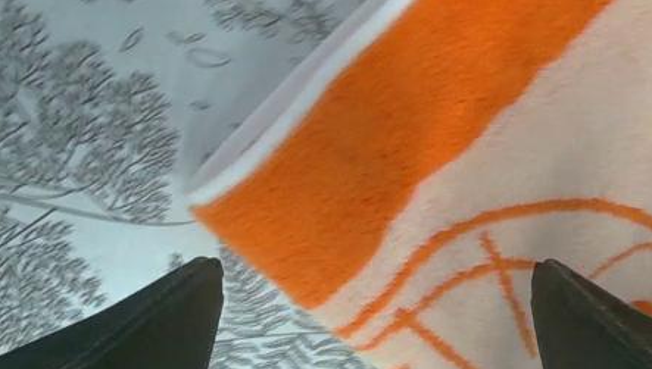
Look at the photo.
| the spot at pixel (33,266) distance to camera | 194mm |
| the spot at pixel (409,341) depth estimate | 213mm |
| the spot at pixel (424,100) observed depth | 186mm |
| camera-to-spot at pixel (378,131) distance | 186mm |
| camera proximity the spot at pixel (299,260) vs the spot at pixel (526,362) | The spot at pixel (299,260) |
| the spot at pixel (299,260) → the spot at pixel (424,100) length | 61mm |
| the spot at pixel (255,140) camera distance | 182mm |
